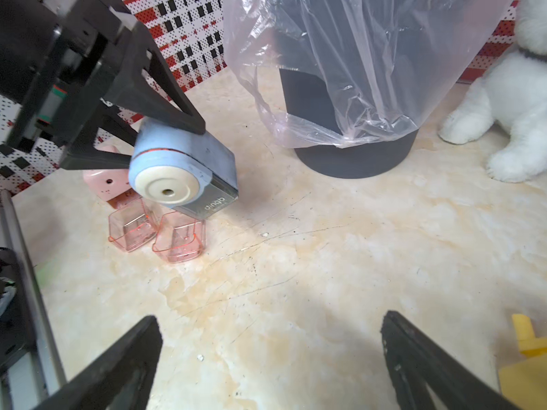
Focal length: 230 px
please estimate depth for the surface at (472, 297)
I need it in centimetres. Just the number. 22.7
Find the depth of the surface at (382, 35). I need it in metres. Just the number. 0.178
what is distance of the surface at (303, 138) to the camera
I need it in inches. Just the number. 10.9
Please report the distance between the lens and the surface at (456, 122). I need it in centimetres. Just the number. 34.1
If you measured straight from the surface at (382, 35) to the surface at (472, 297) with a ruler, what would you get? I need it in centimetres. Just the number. 23.8
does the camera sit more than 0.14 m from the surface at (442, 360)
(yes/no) no
